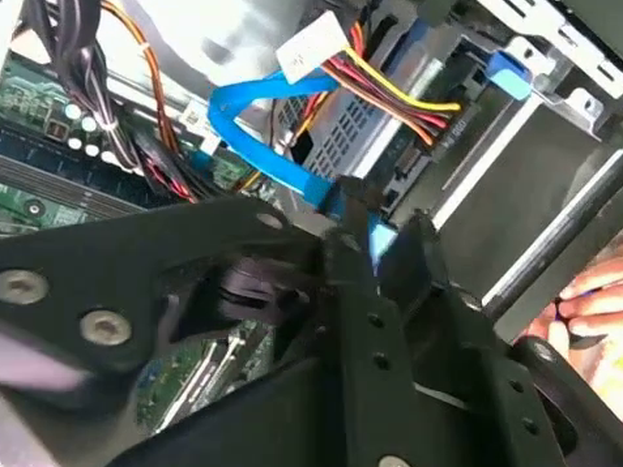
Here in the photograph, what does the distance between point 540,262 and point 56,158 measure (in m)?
0.254

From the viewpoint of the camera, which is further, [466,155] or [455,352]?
[466,155]

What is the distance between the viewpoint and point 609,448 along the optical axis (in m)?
0.091

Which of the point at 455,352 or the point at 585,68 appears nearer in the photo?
the point at 455,352

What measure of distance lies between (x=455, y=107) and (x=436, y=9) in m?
0.038

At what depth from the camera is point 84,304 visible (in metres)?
0.071

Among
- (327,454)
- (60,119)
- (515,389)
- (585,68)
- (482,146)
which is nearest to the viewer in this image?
(327,454)

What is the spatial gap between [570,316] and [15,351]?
0.470 meters

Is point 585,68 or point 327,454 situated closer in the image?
point 327,454

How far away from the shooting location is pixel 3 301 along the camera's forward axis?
6.6 centimetres

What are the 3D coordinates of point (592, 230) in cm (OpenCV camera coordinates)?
(11.4, -0.1, 20.3)

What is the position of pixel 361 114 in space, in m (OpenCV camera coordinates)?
(0.021, -0.050, 0.218)

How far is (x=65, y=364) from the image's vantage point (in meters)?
0.063

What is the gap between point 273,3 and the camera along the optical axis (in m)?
0.298

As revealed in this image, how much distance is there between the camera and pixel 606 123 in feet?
0.618

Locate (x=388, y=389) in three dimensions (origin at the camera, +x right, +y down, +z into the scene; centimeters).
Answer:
(1.1, 2.3, 7.5)

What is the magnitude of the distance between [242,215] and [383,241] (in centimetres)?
10.4

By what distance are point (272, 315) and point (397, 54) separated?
0.147m

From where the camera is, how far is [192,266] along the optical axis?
89 mm

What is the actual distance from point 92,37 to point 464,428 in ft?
0.585

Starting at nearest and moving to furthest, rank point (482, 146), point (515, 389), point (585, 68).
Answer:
point (515, 389) < point (585, 68) < point (482, 146)

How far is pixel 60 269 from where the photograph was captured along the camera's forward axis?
0.075 m

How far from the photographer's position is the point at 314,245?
11.3 cm
